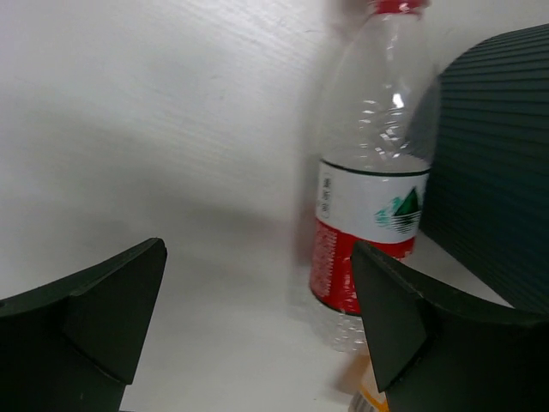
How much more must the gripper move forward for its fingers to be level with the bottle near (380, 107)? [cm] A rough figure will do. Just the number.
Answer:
7
